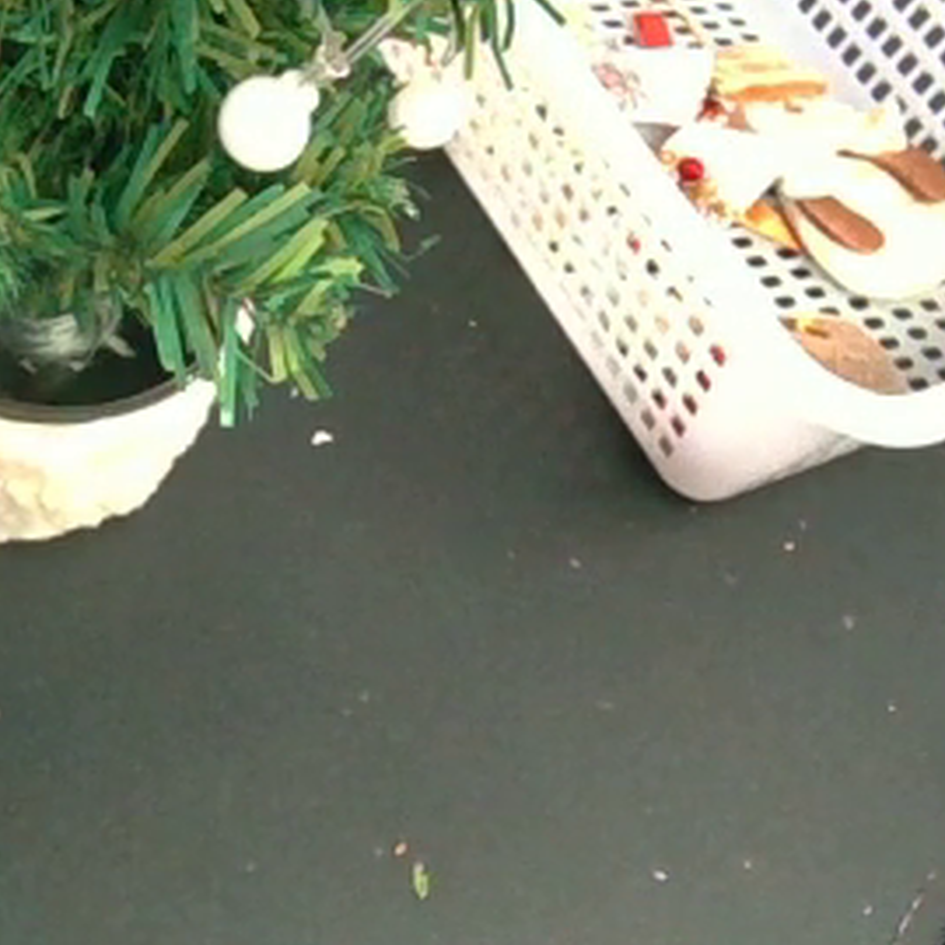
[request] Which edge of the photo, right or left, is the pot near 12,467 farther from?
[reply] right
[request] Which direction of camera yaw, left or right, would take the pot near 12,467 farther from the middle of the image?
[reply] right
